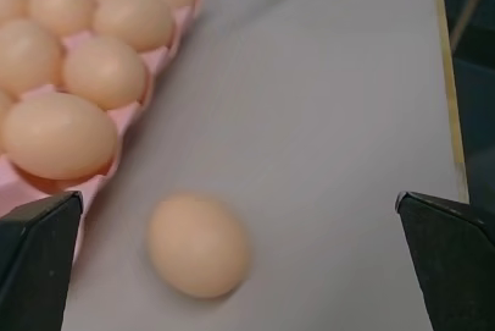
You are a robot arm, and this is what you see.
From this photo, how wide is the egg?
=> About 4.2 centimetres.
